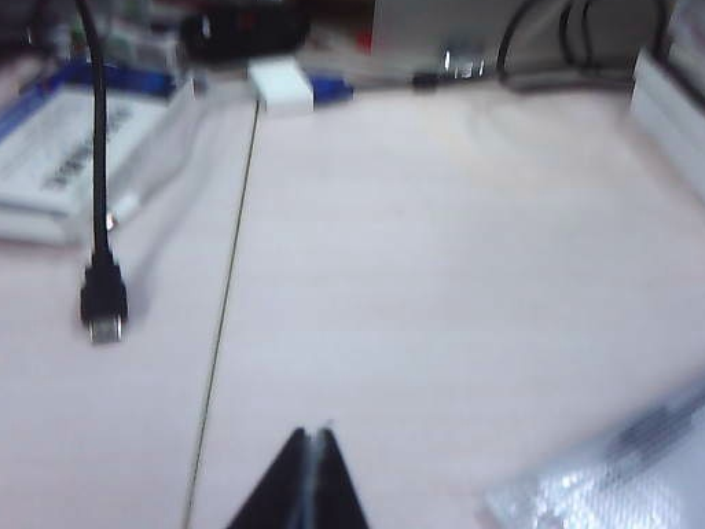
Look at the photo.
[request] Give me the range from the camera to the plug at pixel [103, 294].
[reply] 29 centimetres
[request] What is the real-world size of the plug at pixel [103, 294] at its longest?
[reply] 4 centimetres
